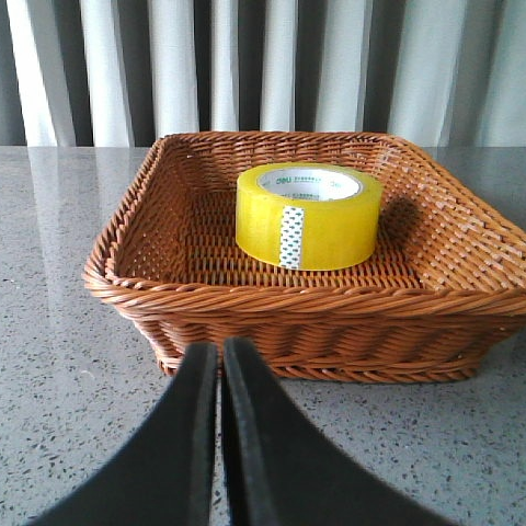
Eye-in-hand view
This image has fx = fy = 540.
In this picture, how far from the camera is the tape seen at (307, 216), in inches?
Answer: 14.7 inches
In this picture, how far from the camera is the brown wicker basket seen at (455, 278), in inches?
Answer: 13.6 inches
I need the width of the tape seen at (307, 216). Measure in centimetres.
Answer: 10.6 centimetres
